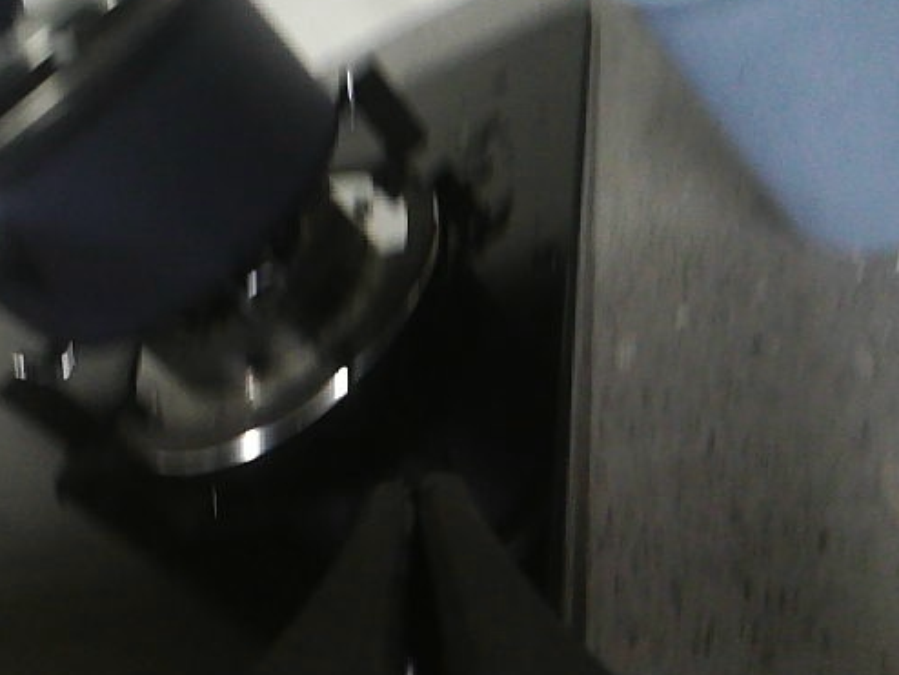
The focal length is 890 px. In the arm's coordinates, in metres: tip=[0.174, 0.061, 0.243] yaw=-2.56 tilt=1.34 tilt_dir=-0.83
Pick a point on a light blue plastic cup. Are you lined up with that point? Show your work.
Light blue plastic cup: pixel (819, 51)
Spot straight below the gripper: below the picture
Gap right in the picture ~ 0.085 m
Gap up in the picture ~ 0.118 m
Picture right, in the arm's axes = (cos(yaw), sin(yaw)) = (cos(-2.56), sin(-2.56)) = (-0.836, -0.549)
Picture up, in the arm's axes = (-sin(yaw), cos(yaw)) = (0.549, -0.836)
Move = gap right * picture right + gap up * picture up = 0.085 * (-0.836, -0.549) + 0.118 * (0.549, -0.836) = (-0.006, -0.145) m
Target = tip + move = (0.174, 0.061) + (-0.006, -0.145) = (0.168, -0.084) m
Distance to move = sqrt((-0.006)**2 + (-0.145)**2) = 0.145 m
Lined up (within 0.02 m)? 0.145 >= 0.02, so no
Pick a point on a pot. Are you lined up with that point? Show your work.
Pot: pixel (111, 175)
Spot straight below the gripper: below the picture
Gap right in the picture ~ -0.097 m
Gap up in the picture ~ 0.169 m
Picture right, in the arm's axes = (cos(yaw), sin(yaw)) = (cos(-2.56), sin(-2.56)) = (-0.836, -0.549)
Picture up, in the arm's axes = (-sin(yaw), cos(yaw)) = (0.549, -0.836)
Move = gap right * picture right + gap up * picture up = -0.097 * (-0.836, -0.549) + 0.169 * (0.549, -0.836) = (0.174, -0.088) m
Target = tip + move = (0.174, 0.061) + (0.174, -0.088) = (0.348, -0.027) m
Distance to move = sqrt(0.174**2 + (-0.088)**2) = 0.195 m
Lined up (within 0.02 m)? 0.195 >= 0.02, so no
